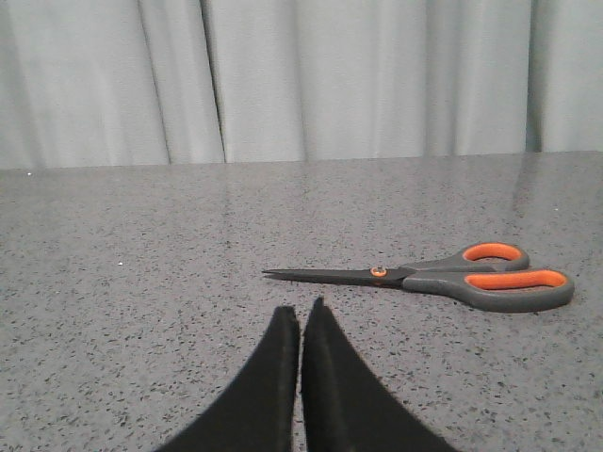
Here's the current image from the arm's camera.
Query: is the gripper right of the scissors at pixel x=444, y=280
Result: no
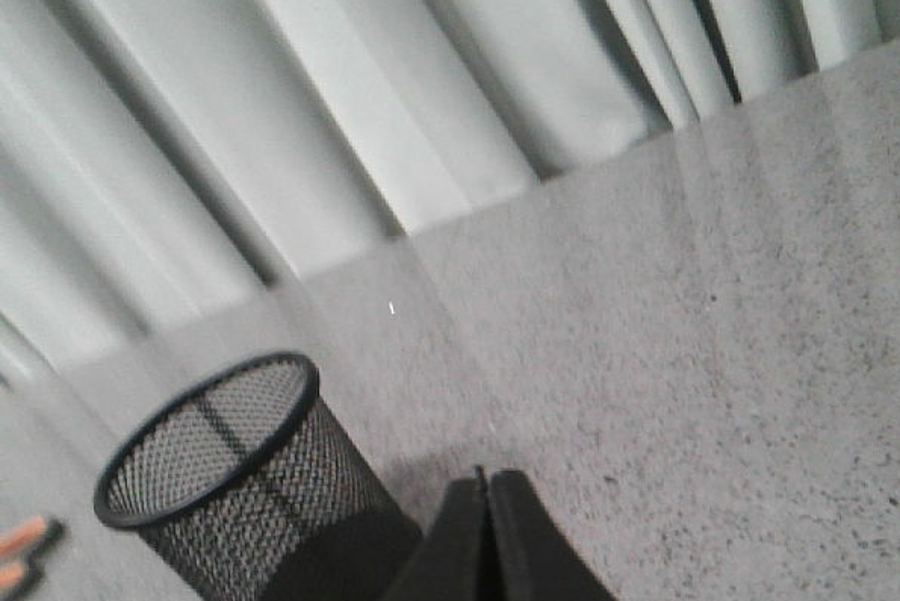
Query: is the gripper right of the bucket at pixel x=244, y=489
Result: yes
